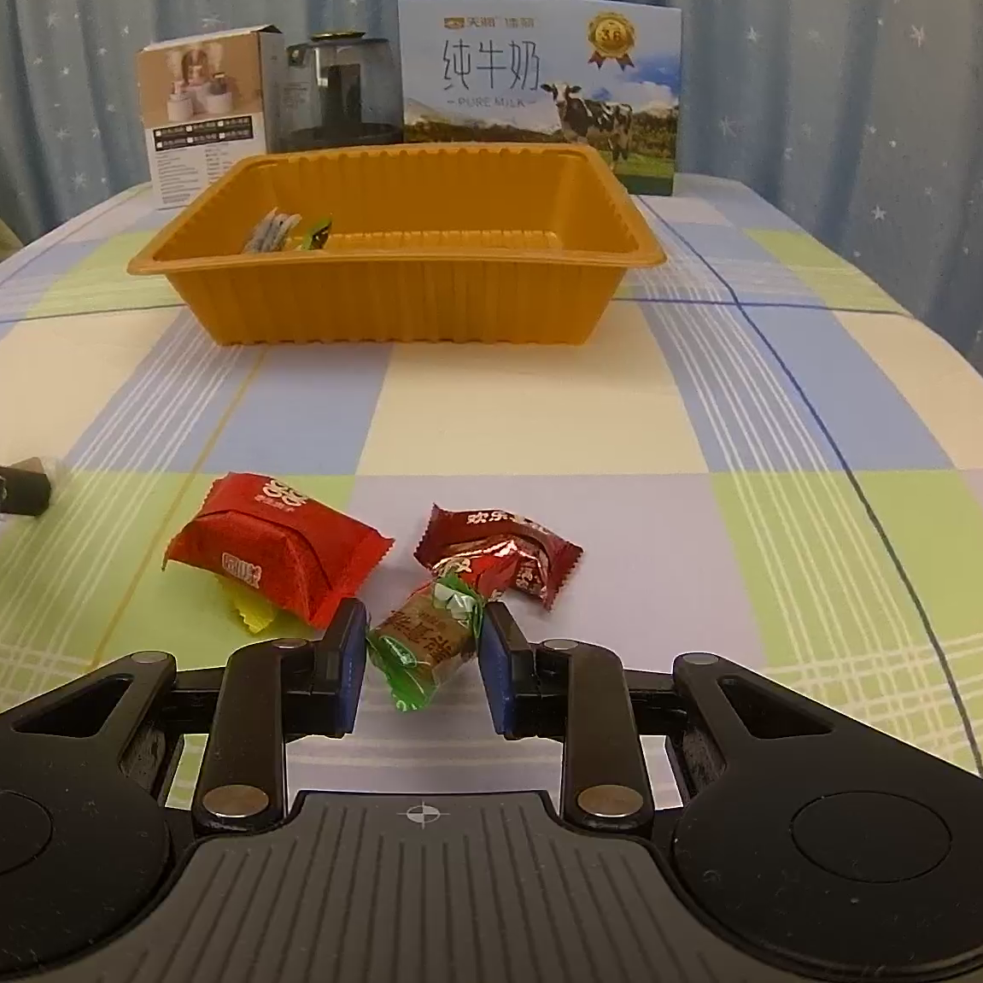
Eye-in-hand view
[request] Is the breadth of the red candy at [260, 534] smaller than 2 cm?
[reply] No
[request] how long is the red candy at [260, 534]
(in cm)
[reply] 5.5
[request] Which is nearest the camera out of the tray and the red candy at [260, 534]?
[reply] red candy
